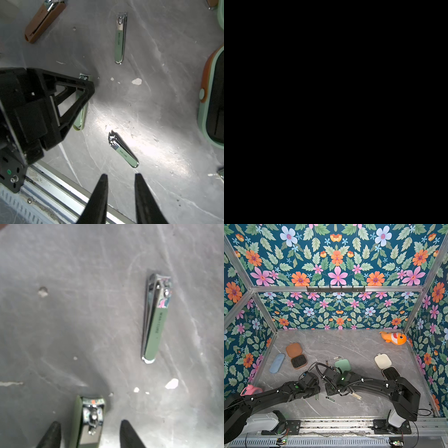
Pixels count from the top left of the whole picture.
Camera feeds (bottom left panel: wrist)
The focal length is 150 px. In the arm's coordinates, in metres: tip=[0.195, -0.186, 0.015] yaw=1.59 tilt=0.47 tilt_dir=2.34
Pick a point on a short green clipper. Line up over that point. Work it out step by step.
Short green clipper: at (88, 437)
Where the gripper would land: (92, 427)
Offset right in the image ~ -0.004 m
Offset up in the image ~ -0.004 m
Image right, in the arm's axes = (cos(yaw), sin(yaw)) = (cos(1.59), sin(1.59)) = (-0.019, 1.000)
Image up, in the arm's axes = (-sin(yaw), cos(yaw)) = (-1.000, -0.019)
Move = offset right * image right + offset up * image up = -0.004 * (-0.019, 1.000) + (-0.004) * (-1.000, -0.019) = (0.004, -0.004) m
Target = tip + move = (0.195, -0.186) + (0.004, -0.004) = (0.199, -0.190) m
Length of the move = sqrt(0.004**2 + (-0.004)**2) = 0.006 m
Lined up already (within 0.02 m)? 0.006 < 0.02, so yes
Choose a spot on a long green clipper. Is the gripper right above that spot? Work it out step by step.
Long green clipper: at (155, 317)
Where the gripper would land: (92, 427)
Offset right in the image ~ 0.047 m
Offset up in the image ~ 0.065 m
Image right, in the arm's axes = (cos(yaw), sin(yaw)) = (cos(1.59), sin(1.59)) = (-0.019, 1.000)
Image up, in the arm's axes = (-sin(yaw), cos(yaw)) = (-1.000, -0.019)
Move = offset right * image right + offset up * image up = 0.047 * (-0.019, 1.000) + 0.065 * (-1.000, -0.019) = (-0.066, 0.046) m
Target = tip + move = (0.195, -0.186) + (-0.066, 0.046) = (0.129, -0.140) m
Length of the move = sqrt((-0.066)**2 + 0.046**2) = 0.080 m
Lined up (within 0.02 m)? 0.080 >= 0.02, so no
